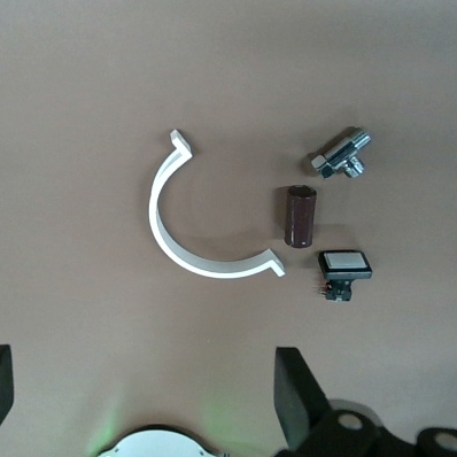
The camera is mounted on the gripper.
> how far left right up down to get on the brown cylinder
Roughly is fine. Answer in a sentence.
Correction is 141 mm to the right and 45 mm up.
> I'm aiming for the white curved handle: left or right from here? Answer in a sentence.
Pretty sure it's right.
> Estimate the camera's range to the white curved handle. Roughly is fine. Tell me briefly.
487 mm, roughly.
